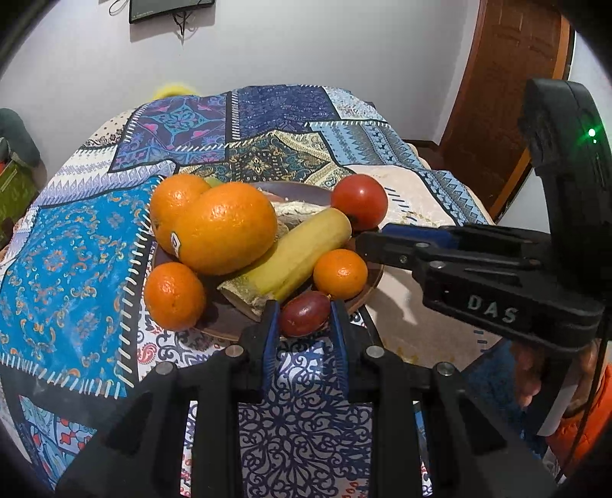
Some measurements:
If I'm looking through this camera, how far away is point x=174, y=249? 0.114 m
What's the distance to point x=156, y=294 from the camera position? 0.097 m
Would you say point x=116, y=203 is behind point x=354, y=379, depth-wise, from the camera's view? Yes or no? yes
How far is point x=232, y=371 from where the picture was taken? 0.069 m
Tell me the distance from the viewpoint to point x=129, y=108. 0.756 m
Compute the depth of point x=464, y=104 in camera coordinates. 1.362 m
